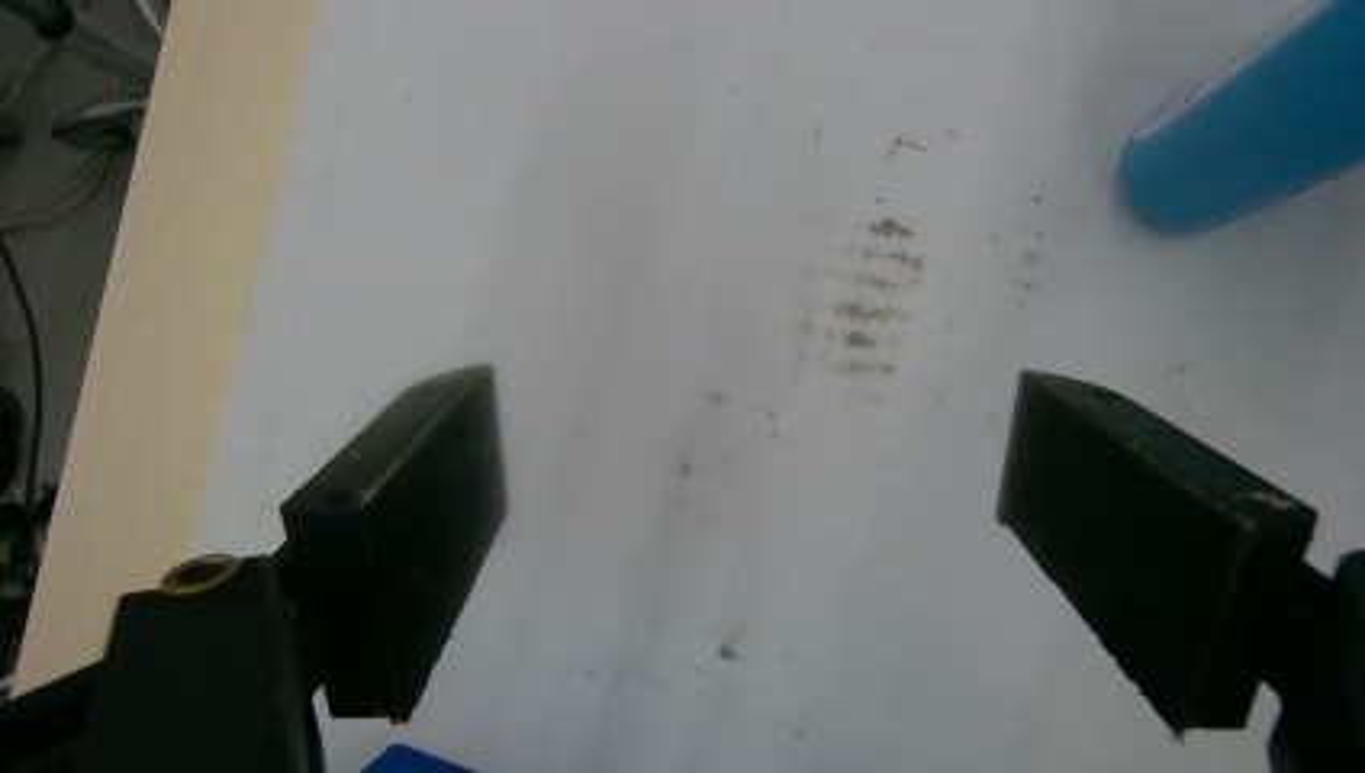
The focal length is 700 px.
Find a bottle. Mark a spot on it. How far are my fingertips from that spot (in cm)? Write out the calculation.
Where the fingertips would meet: pixel (742, 433), depth ≈ 11.4 cm
Bottle: pixel (1257, 130), depth ≈ 19.0 cm
Forward = object depth − fingertip depth = 19.0 − 11.4 = 7.6 cm
Right of the fingertips ≈ 14.8 cm
Down from the fingertips ≈ -7.8 cm
Total distance = √(forward² + right² + down²) = √(7.6² + 14.8² + (-7.8)²) = 18.4 cm
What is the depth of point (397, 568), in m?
0.07
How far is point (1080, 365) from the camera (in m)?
0.26
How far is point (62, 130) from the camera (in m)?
1.03
